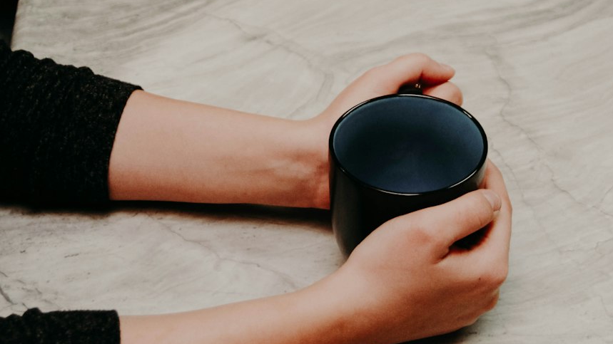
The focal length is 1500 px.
Operator: whether the black ceramic mug is farther from the viewer than pixel (x=165, y=2)
Yes or no?
Robot: no
Operator: Is pixel (x=582, y=10) in excess of 54 centimeters from the lens? Yes or no?
Robot: yes
Operator: How long would a straight line from pixel (x=496, y=36) to the black ceramic mug at pixel (x=400, y=161) be, in centimeters?
Robot: about 21.5 centimeters
Operator: Taking depth into account, what's the distance between pixel (x=165, y=2) and pixel (x=610, y=80), in centimeters?
Robot: about 34.3 centimeters
Operator: Pixel (x=496, y=36) is how far from the camera, in centimeters?
Robot: about 111.2 centimeters
Operator: Say the depth of pixel (x=610, y=80). [centimeters]
Robot: about 106.9 centimeters
